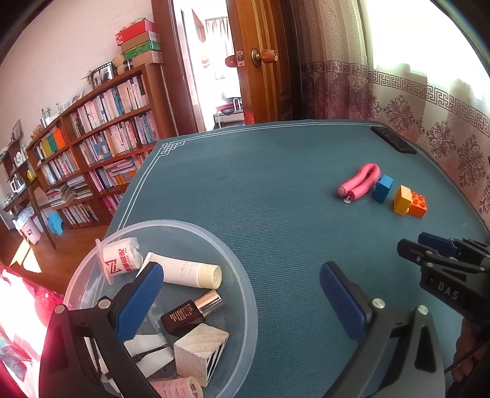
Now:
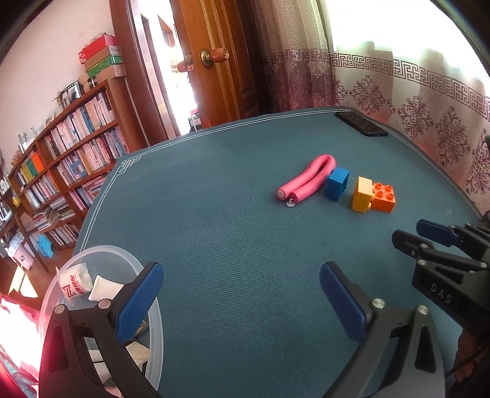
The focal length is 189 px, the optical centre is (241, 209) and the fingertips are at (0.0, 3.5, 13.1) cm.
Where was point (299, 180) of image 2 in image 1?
[354, 182]
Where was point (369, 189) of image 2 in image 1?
[409, 196]
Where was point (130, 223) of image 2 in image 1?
[185, 203]
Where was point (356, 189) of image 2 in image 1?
[397, 195]
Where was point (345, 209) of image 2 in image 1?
[389, 210]
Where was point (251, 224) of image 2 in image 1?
[315, 214]
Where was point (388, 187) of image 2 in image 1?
[421, 197]
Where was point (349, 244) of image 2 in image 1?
[394, 239]
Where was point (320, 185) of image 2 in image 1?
[369, 188]
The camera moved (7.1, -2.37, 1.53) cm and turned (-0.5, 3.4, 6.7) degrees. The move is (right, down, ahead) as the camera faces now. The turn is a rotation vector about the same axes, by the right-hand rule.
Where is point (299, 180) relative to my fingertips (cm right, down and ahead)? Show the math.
Same point in image 1: (354, 182)
Lens distortion: too large to triangulate
Depth by eye ≈ 23.6 cm
Right of the camera ≈ 7.6 cm
Down from the camera ≈ -3.8 cm
Offset = (right, down, depth) - fingertips = (7.6, -3.8, 23.6) - (0.0, 3.5, 13.1) = (7.6, -7.3, 10.5) cm
Between the fingers? no
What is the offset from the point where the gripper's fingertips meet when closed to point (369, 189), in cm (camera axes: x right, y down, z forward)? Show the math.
Same point in image 1: (409, 196)
Lens distortion: too large to triangulate
Depth by eye ≈ 18.4 cm
Right of the camera ≈ 15.0 cm
Down from the camera ≈ -2.3 cm
Offset = (right, down, depth) - fingertips = (15.0, -2.3, 18.4) - (0.0, 3.5, 13.1) = (15.0, -5.8, 5.3) cm
Between the fingers? no
